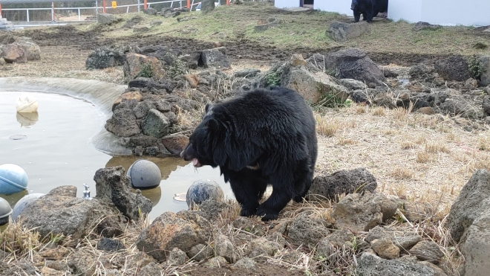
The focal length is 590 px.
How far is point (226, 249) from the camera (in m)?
4.176
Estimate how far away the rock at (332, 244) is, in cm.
426.2
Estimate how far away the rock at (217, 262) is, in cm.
405.5
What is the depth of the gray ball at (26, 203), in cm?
594.1
